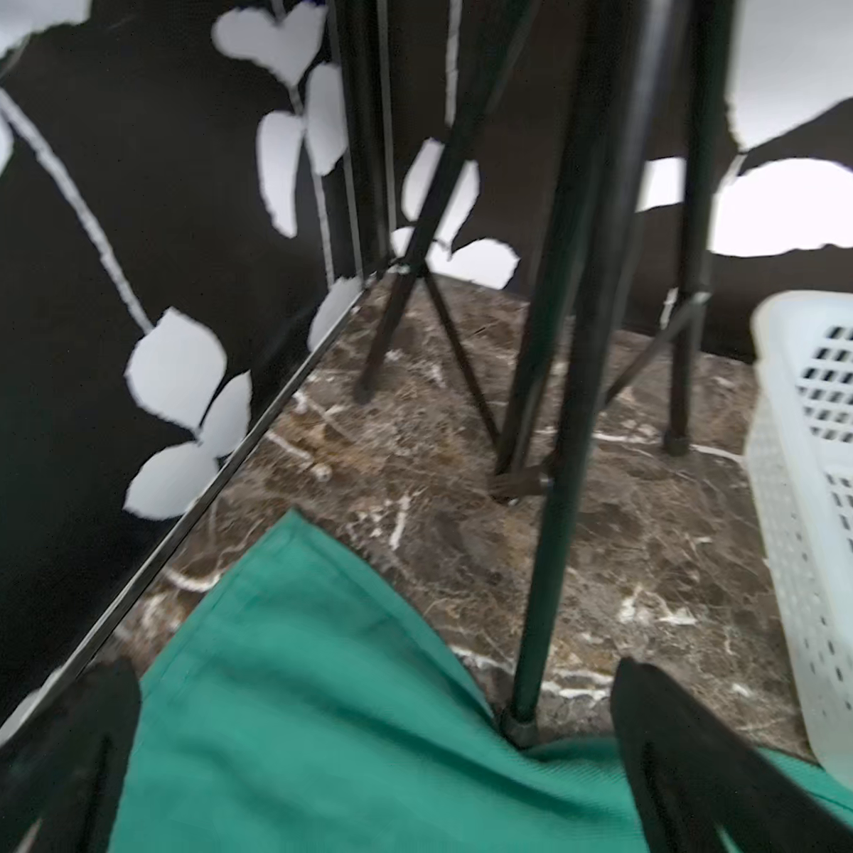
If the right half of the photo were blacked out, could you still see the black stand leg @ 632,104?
no

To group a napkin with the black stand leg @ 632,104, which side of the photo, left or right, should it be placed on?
right

